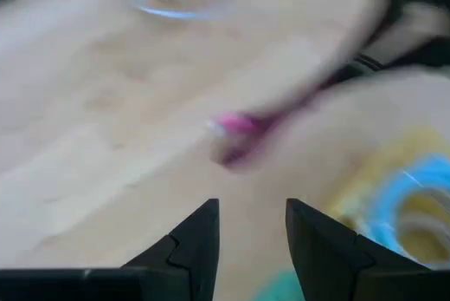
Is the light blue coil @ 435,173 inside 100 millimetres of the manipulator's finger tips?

No.

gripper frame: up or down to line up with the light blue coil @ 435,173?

Down.

